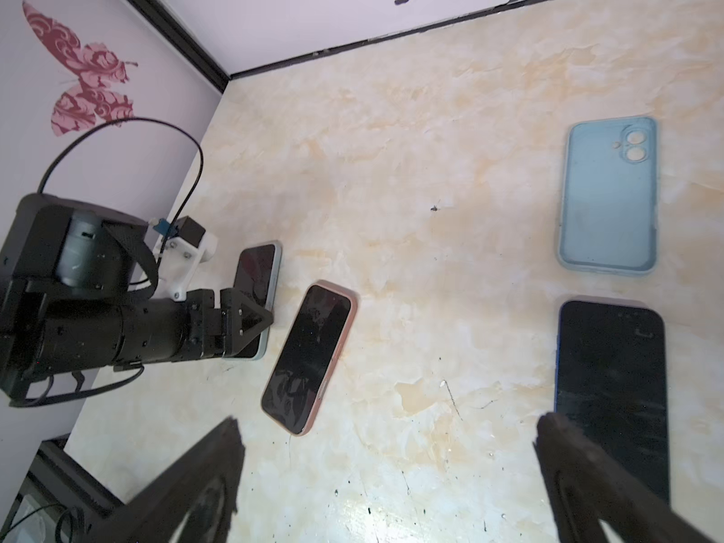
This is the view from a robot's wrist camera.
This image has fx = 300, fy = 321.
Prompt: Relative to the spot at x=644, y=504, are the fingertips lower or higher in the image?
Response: higher

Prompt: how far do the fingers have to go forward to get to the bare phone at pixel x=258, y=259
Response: 32.7 cm

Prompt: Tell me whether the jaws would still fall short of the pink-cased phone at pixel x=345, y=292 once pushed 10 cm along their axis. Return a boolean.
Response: true

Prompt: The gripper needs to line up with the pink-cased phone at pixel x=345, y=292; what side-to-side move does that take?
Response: left: 4.9 cm

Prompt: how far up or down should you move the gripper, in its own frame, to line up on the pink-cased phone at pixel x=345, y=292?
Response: down: 11.4 cm

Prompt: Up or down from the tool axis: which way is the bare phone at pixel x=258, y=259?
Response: down

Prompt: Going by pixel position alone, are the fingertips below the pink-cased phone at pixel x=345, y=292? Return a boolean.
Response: true

